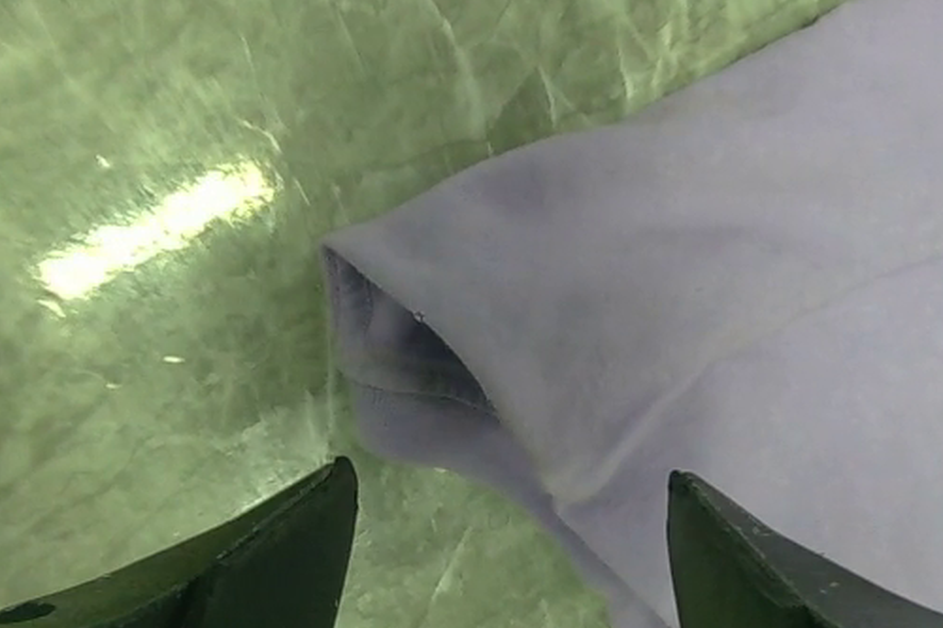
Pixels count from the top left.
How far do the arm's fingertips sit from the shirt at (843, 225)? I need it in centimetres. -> The gap is 12.8 centimetres.
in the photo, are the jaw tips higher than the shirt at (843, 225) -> No.
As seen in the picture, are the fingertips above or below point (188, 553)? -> The fingertips appear above point (188, 553) in the picture.
